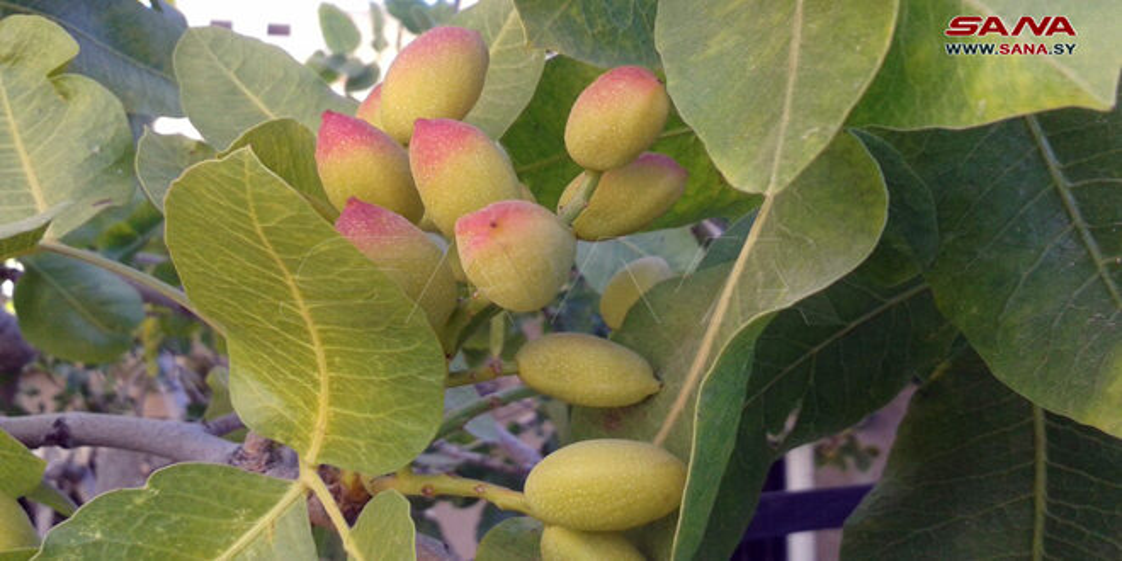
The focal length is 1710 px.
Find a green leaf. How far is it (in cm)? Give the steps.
Position in the image: (303, 322)
Opposite edges: (191, 169), (412, 458)
Size in the image = sqrt((412 - 191)^2 + (458 - 169)^2) = 364 px
Real size: about 5.0 cm
Depth = focal length * real size / size in the image = 1710 * 5.0 / 364 = 23.5 cm
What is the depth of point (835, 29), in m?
0.22
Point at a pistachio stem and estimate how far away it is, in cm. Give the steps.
Position in the image: (447, 488)
Opposite edges: (368, 480), (524, 498)
Size in the image = sqrt((524 - 368)^2 + (498 - 480)^2) = 157 px
Real size: about 2.3 cm
Depth = focal length * real size / size in the image = 1710 * 2.3 / 157 = 25.1 cm
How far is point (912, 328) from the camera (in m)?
0.32
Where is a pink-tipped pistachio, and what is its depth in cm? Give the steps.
Position in the image: (402, 255)
Opposite edges: (347, 203), (454, 306)
Size in the image = sqrt((454 - 347)^2 + (306 - 203)^2) = 149 px
Real size: about 2.1 cm
Depth = focal length * real size / size in the image = 1710 * 2.1 / 149 = 24.1 cm
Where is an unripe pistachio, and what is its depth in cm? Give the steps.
Position in the image: (606, 485)
Opposite edges: (526, 492), (684, 478)
Size in the image = sqrt((684 - 526)^2 + (492 - 478)^2) = 159 px
Real size: about 2.2 cm
Depth = focal length * real size / size in the image = 1710 * 2.2 / 159 = 23.7 cm
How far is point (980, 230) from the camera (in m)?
0.27
